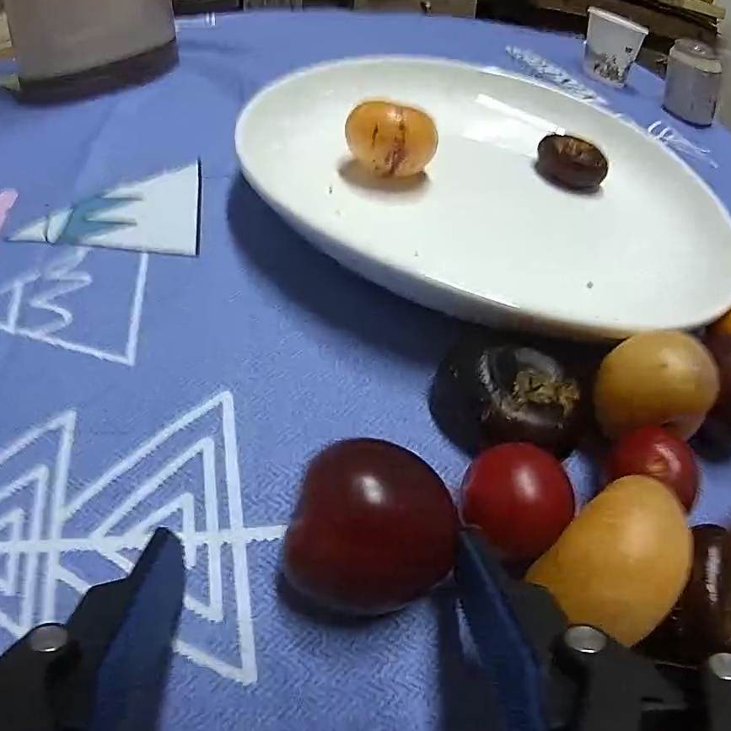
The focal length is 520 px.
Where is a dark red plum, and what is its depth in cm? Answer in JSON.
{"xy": [373, 524], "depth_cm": 10.2}
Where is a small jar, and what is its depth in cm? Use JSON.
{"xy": [691, 79], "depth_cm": 36.0}
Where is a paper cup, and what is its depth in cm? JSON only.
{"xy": [613, 44], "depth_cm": 39.4}
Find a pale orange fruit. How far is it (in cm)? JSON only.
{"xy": [390, 137], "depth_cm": 20.4}
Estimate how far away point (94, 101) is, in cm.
34.4
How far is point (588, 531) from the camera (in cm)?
9.9
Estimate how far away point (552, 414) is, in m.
0.14
